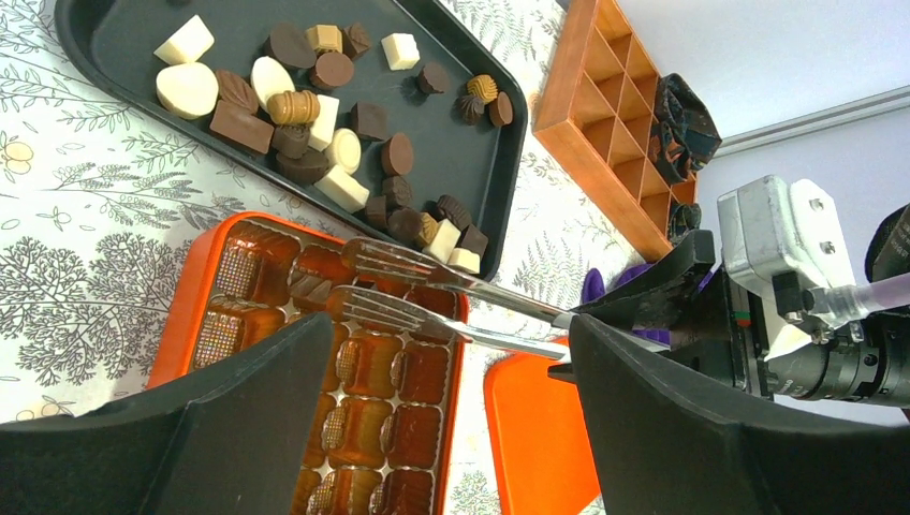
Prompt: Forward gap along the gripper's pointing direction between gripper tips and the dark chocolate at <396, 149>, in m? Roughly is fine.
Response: About 0.23 meters.

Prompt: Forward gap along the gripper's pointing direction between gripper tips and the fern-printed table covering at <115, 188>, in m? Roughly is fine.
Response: About 0.11 meters.

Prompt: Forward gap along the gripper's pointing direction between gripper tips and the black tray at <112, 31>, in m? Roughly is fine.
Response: About 0.19 meters.

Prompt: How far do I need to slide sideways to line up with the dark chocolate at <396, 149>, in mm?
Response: Left: 47 millimeters.

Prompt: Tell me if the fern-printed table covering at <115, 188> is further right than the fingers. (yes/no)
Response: No.

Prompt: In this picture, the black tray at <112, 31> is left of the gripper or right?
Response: Left.

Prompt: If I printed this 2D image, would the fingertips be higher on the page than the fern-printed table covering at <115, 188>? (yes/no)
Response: No.

